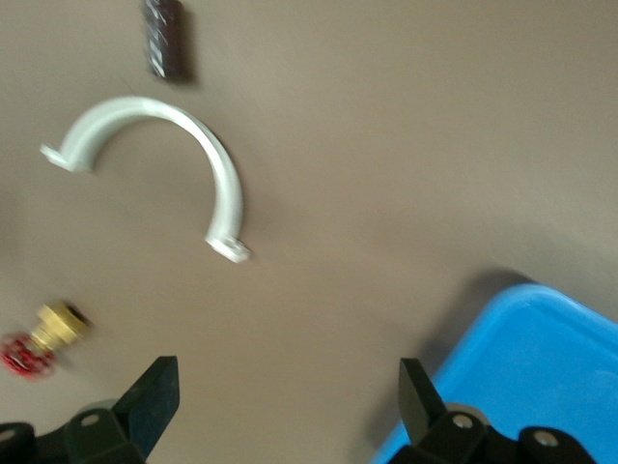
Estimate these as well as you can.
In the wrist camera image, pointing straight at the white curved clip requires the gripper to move up.
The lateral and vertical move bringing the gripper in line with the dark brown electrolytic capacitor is 11cm to the left and 19cm up.
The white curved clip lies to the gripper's left.
